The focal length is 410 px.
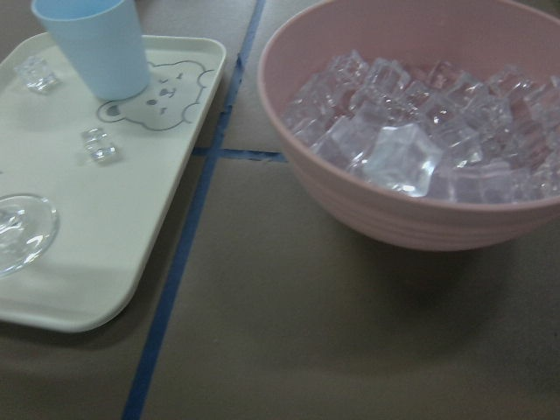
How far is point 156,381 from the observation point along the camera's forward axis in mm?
223

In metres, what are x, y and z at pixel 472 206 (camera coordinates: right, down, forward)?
(0.080, -0.003, 0.170)

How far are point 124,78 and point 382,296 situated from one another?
0.928ft

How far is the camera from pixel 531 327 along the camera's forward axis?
233 millimetres

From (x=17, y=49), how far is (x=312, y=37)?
330 mm

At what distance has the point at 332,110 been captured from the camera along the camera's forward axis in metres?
0.28

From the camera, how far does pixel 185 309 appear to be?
24.8 centimetres

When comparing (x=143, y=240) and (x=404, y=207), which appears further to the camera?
(x=143, y=240)

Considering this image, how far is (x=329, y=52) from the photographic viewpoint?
29.6 centimetres

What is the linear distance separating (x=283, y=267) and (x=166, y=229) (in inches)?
3.45

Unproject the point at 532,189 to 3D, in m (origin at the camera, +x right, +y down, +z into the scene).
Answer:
(0.127, -0.012, 0.204)

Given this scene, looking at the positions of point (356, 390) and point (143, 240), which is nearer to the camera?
point (356, 390)

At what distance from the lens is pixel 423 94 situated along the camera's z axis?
28.9cm

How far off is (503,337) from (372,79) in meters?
0.19

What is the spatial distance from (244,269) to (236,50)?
0.26 metres

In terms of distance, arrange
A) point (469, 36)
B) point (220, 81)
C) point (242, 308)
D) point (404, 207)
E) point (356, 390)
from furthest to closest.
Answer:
point (220, 81)
point (469, 36)
point (242, 308)
point (356, 390)
point (404, 207)

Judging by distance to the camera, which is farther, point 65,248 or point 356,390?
point 65,248

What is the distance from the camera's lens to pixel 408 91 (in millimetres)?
291

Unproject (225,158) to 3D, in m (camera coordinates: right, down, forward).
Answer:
(-0.044, -0.043, 0.324)

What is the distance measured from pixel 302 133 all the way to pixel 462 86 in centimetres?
12.5

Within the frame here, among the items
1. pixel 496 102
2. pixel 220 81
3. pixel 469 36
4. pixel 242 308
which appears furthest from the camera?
pixel 220 81

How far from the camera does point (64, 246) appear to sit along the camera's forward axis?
279 millimetres

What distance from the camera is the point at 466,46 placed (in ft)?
0.97
